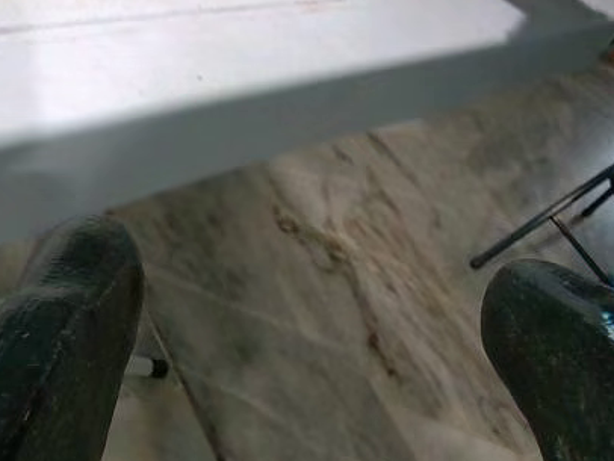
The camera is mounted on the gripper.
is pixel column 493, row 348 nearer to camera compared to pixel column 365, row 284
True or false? True
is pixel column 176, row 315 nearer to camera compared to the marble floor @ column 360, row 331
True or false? True
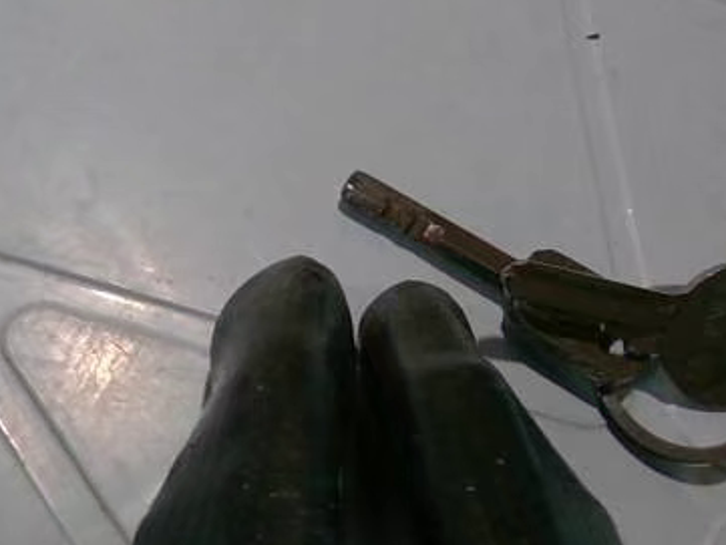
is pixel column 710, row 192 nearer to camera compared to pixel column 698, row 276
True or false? False
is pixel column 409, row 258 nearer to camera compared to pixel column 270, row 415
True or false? False
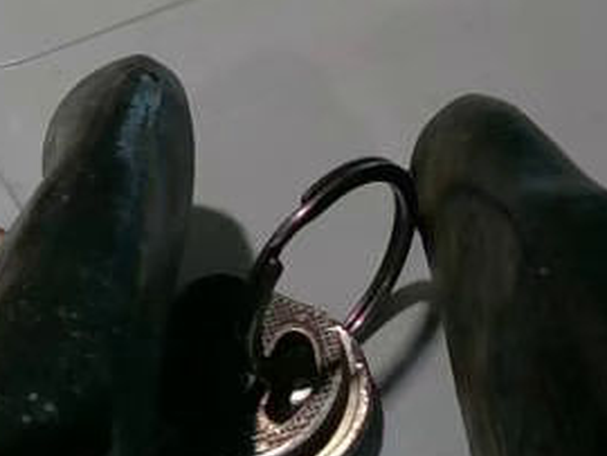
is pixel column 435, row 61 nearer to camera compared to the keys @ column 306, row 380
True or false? False
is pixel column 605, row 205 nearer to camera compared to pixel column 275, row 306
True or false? True
